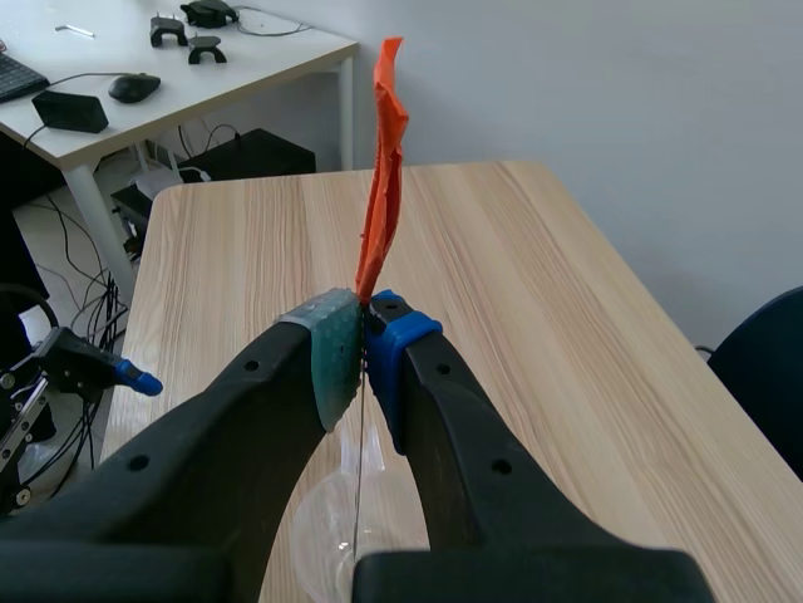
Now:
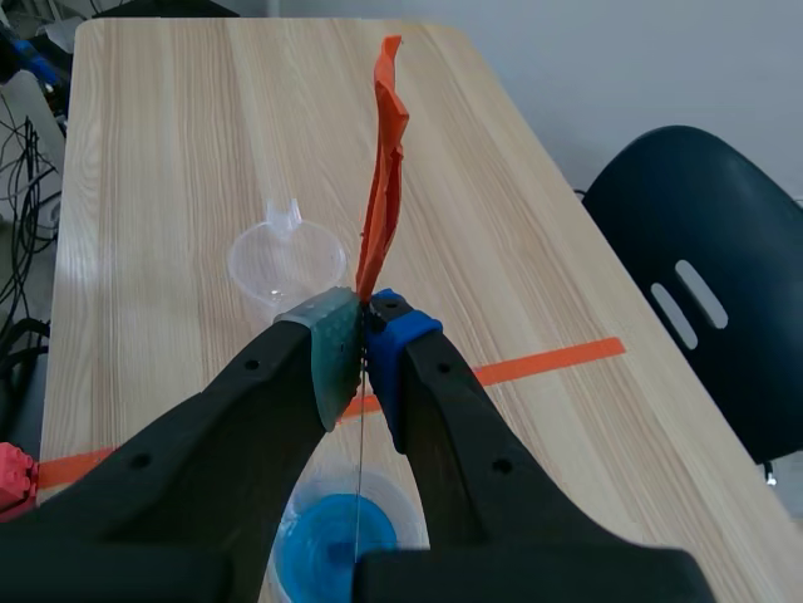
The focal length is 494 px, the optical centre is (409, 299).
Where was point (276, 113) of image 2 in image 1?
[351, 283]
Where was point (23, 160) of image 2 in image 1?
[104, 300]
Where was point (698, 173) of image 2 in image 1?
out of view
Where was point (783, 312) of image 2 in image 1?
out of view
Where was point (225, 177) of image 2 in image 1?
hidden
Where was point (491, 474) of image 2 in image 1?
on the gripper
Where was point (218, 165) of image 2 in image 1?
hidden
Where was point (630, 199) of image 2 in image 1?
[778, 370]
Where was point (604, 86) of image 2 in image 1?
[710, 217]
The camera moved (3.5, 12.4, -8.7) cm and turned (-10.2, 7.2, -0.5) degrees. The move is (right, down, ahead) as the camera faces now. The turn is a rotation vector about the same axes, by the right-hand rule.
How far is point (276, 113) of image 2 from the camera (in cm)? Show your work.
Same point in image 1: (351, 283)
Lens distortion: small
With the camera's turn undone = (351, 283) rotated by (10.2, -7.2, 0.5) degrees = (285, 191)
Shift in y = 191 - 113 = 78 px
Pixels from centre = 191 - 299 = -108 px
Depth = (focal length * move down - pixels from centre * move ahead) / shift = (494 * 12.4 - (-108) * (-8.7)) / 78 = (6125.6 - 939.6) / 78 = 5186 / 78 = 66.5 cm
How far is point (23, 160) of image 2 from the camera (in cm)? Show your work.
Same point in image 1: (104, 300)
Lens distortion: too large to triangulate
Depth by eye ≈ 112.2 cm
